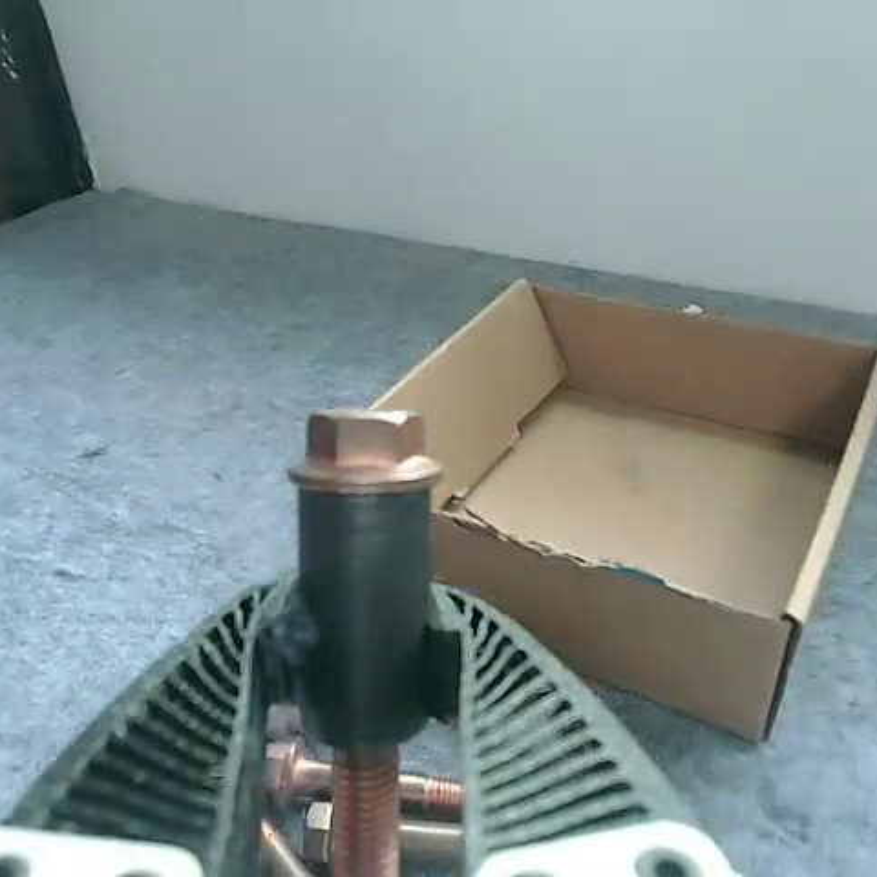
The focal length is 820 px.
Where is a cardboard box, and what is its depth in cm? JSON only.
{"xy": [642, 494], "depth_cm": 31.9}
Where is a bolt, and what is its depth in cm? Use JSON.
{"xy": [426, 841], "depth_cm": 20.8}
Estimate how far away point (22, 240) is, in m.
0.646
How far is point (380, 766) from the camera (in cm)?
11.3
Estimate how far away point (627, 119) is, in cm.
44.1
